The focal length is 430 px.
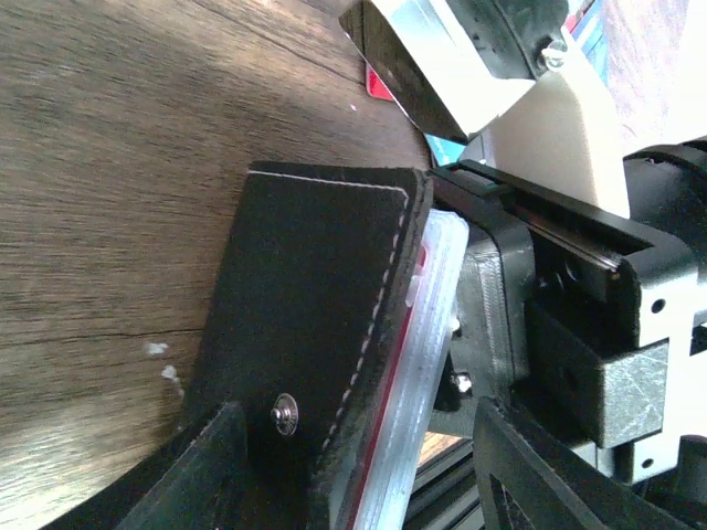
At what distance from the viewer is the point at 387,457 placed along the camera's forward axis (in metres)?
0.087

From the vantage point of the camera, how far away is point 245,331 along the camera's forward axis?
10.6 centimetres

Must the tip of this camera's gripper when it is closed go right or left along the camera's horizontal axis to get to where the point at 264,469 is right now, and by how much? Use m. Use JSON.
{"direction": "left", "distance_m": 0.020}

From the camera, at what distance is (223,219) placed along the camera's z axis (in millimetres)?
124

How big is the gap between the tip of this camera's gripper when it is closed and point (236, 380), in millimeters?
32

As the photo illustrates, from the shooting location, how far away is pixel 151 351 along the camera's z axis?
0.377 feet

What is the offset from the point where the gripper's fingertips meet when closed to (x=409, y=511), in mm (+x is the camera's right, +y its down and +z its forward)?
(28, 100, 144)

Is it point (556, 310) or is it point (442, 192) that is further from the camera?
point (442, 192)

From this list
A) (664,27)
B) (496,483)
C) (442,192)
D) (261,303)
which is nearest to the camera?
(496,483)

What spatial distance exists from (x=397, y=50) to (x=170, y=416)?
11.3 cm

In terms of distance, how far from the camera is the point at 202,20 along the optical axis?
111 millimetres

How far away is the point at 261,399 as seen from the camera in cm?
9.6

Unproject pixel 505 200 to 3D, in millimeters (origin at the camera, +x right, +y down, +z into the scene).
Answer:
(42, -19, 122)

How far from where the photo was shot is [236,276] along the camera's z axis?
0.376ft

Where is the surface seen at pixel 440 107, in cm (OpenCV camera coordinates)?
(1.9, -3.8, 10.1)

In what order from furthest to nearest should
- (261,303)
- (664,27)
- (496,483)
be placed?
1. (664,27)
2. (261,303)
3. (496,483)

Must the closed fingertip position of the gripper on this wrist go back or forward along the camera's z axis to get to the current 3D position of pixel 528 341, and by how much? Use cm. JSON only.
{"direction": "forward", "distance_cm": 1.7}

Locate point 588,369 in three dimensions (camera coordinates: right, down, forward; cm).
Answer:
(4.9, 2.1, 9.1)

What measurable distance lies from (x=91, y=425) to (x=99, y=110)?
0.249ft

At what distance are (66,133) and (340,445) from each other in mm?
88

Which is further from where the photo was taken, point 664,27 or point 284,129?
point 664,27

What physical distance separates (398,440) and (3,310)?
87 mm

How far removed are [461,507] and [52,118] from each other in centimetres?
29.9

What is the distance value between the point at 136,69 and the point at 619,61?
1.427ft

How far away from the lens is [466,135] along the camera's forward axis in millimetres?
100

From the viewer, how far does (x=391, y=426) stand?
0.087 meters
